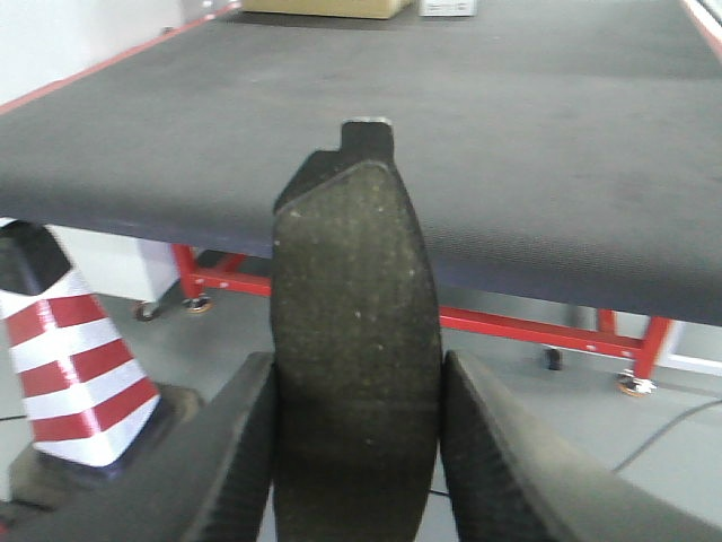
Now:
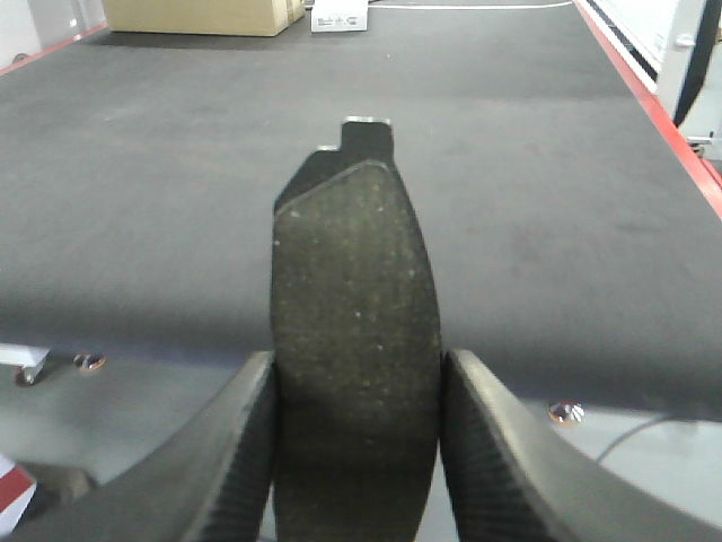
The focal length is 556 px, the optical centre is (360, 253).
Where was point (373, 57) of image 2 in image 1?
[482, 38]
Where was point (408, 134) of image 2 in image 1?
[519, 101]
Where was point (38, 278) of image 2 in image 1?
[222, 189]
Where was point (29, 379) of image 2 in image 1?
[147, 315]
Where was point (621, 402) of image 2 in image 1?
[707, 312]
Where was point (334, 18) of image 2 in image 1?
[444, 4]
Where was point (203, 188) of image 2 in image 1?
hidden
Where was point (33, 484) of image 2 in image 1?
[156, 395]
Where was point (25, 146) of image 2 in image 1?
[190, 97]
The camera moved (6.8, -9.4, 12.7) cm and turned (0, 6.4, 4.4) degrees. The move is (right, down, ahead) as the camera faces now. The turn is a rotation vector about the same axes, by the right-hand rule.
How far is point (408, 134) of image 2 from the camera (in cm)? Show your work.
Match in image 1: (519, 101)
Lens distortion: small
Corrected for the turn = (519, 101) rotated by (0, -6.4, -4.4) degrees = (442, 96)
Shift in y = 96 - 134 = -38 px
Pixels from centre = 96 - 253 = -157 px
Depth = (focal length * move down - pixels from centre * move ahead) / shift = (556 * (-9.4) - (-157) * 12.7) / (-38) = (-5226.4 - (-1993.9)) / (-38) = -3232.5 / (-38) = 85.1 cm
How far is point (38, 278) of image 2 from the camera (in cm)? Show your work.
Match in image 1: (222, 189)
Lens distortion: small
Corrected for the turn = (222, 189) rotated by (0, -6.4, -4.4) degrees = (149, 200)
Shift in x = 149 - 38 = 111 px
Pixels from centre = 149 - 360 = -211 px
Depth = (focal length * move right - pixels from centre * move ahead) / shift = (556 * 6.8 - (-211) * 12.7) / 111 = (3780.8 - (-2679.7)) / 111 = 6460.5 / 111 = 58.2 cm
